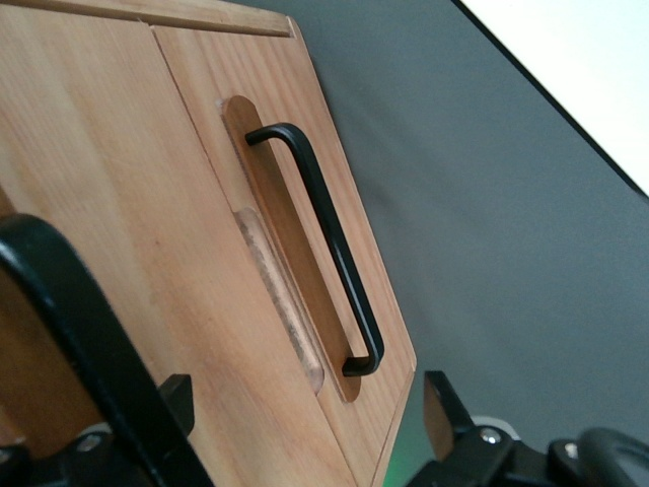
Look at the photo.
[request] I need the distance between the fingertips and the thin black bar handle near (357,365).
[reply] 0.115 m
